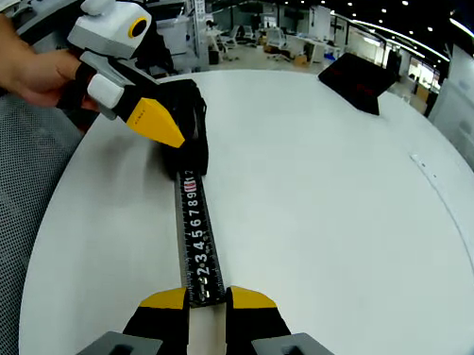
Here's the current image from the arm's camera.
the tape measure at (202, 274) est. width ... 2.5 centimeters
